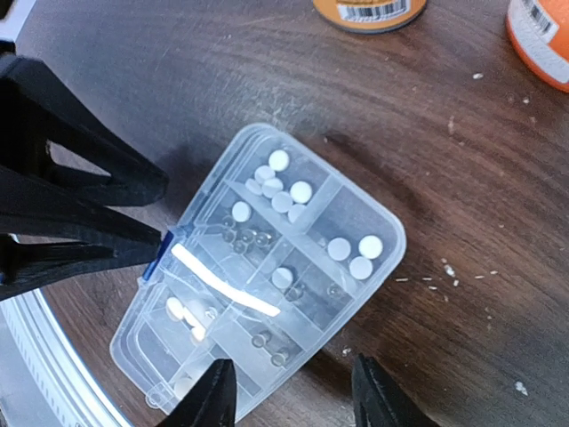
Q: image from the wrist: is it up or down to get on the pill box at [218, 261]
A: up
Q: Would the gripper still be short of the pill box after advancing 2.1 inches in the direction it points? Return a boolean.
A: False
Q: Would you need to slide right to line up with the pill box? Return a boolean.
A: False
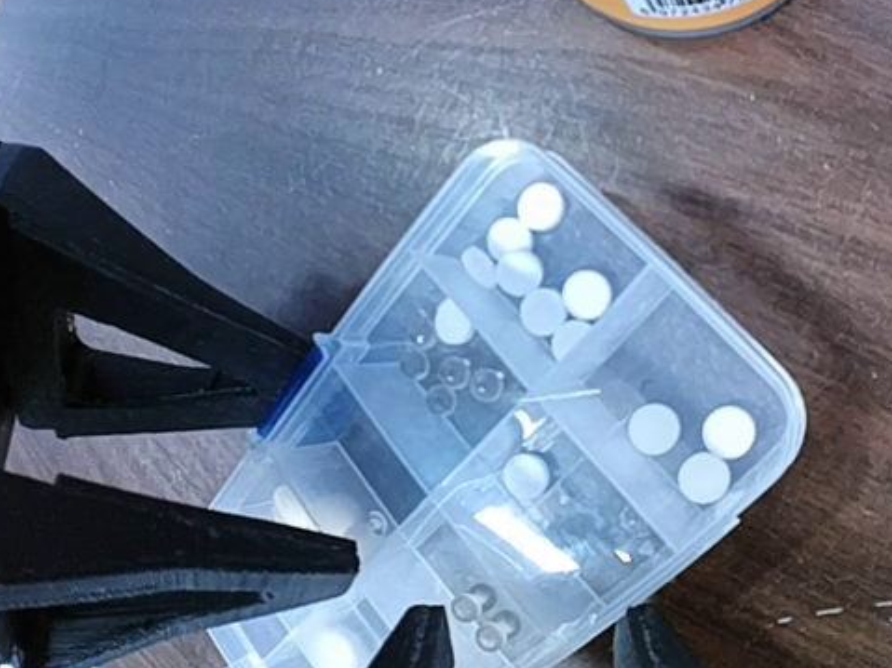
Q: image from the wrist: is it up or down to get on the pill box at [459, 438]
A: up
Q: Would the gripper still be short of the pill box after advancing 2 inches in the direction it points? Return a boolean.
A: False
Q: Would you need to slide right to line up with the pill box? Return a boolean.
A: False
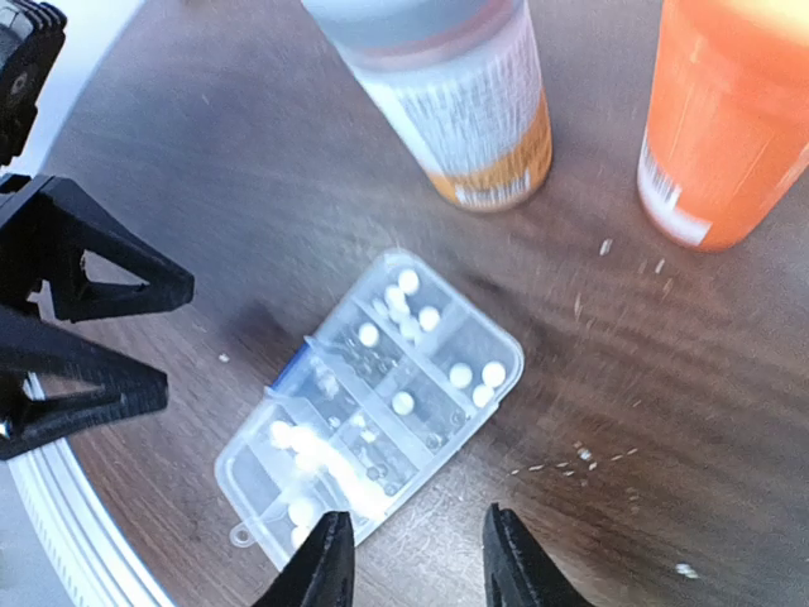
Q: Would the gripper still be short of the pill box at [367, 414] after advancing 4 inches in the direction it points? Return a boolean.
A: False
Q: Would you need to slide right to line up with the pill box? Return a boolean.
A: False
